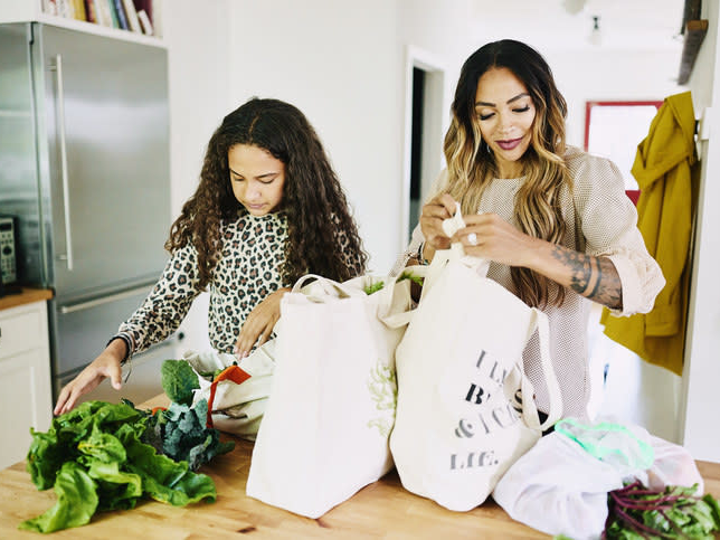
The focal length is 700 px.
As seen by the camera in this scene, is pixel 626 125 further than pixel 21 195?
Yes

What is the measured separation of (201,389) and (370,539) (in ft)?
1.51

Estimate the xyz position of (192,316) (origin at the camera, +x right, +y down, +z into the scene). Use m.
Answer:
(-0.87, 0.24, 3.65)

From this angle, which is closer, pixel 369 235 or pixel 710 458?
pixel 710 458

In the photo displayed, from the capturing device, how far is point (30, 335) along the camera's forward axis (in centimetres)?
271

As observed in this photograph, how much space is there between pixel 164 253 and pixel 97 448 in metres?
2.42

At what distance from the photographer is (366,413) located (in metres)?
1.07

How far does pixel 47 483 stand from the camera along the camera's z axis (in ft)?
3.52

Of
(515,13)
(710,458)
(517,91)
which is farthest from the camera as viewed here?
(515,13)

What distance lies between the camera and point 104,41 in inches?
114

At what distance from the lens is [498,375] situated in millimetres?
1049

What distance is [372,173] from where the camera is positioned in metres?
3.80

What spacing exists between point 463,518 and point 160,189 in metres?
2.64

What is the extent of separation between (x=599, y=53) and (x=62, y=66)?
7037 mm

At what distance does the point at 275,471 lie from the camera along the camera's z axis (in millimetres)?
1045

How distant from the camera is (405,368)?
3.56 feet

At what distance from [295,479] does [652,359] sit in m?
2.09

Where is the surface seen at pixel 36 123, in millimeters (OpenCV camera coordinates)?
(-1234, -559, 2670)

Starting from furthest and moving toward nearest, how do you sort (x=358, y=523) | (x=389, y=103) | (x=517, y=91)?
1. (x=389, y=103)
2. (x=517, y=91)
3. (x=358, y=523)

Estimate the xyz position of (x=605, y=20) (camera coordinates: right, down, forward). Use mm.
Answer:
(2190, -2226, 6299)

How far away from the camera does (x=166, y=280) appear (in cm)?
159

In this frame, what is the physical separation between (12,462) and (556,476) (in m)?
2.33

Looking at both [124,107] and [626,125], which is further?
[626,125]
